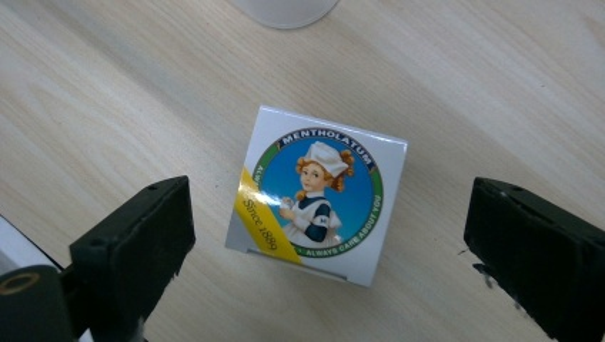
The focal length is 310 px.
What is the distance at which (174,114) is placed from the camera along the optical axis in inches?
6.24

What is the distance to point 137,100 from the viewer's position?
0.160 metres

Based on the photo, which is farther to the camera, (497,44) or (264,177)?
(497,44)

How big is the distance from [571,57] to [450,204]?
89mm

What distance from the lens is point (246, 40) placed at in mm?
156

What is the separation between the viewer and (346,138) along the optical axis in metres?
0.090

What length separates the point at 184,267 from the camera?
0.158 metres

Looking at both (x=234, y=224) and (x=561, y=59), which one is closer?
(x=234, y=224)

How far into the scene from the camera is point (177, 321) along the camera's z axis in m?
0.159

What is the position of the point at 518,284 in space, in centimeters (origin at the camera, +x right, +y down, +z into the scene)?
(5.0, 2.6, 7.1)

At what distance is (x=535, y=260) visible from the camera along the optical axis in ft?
0.216

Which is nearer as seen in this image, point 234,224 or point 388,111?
point 234,224

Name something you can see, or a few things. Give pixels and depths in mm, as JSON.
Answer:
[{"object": "small Mentholatum box", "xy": [318, 193], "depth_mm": 90}]

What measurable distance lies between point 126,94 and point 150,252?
0.402 ft

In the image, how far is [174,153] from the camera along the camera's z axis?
6.25 inches

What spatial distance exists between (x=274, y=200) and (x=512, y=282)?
2.50 inches

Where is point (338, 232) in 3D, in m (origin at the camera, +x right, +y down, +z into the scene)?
(0.011, 0.018, 0.090)

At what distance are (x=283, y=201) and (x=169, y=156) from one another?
0.309 feet
